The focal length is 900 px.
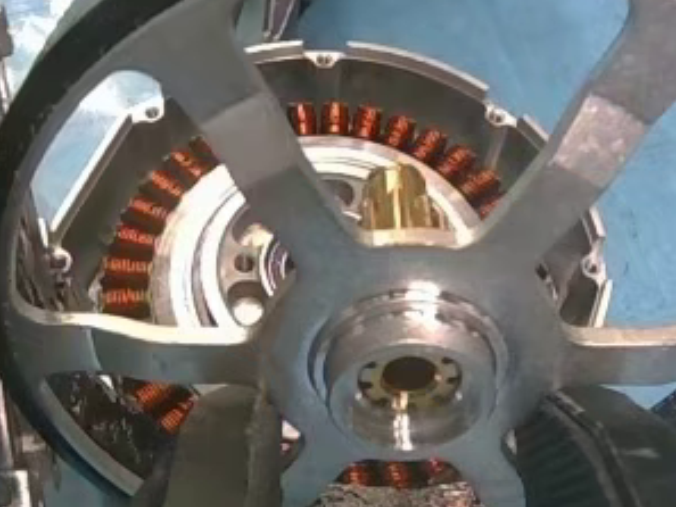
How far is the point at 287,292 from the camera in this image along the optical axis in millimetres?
85

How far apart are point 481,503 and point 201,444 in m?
0.048

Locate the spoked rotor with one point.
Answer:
(426, 178)

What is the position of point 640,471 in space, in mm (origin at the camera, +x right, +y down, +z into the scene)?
(24, 17, 71)

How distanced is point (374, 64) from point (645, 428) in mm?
97

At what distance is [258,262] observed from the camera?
0.489 ft

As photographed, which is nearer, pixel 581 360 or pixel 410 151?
pixel 581 360

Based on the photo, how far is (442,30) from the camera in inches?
9.03

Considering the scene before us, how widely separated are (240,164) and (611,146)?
0.033 metres

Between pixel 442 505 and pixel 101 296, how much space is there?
0.070 meters

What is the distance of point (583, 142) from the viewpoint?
8.1 centimetres

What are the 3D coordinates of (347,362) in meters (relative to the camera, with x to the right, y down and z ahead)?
(0.001, 0.010, 0.085)

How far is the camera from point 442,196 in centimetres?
15.7

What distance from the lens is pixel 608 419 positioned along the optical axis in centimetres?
7.8

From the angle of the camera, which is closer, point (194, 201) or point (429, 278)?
point (429, 278)

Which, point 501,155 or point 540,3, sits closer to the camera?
point 501,155

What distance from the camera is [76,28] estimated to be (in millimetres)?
72

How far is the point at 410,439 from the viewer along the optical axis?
9.3cm
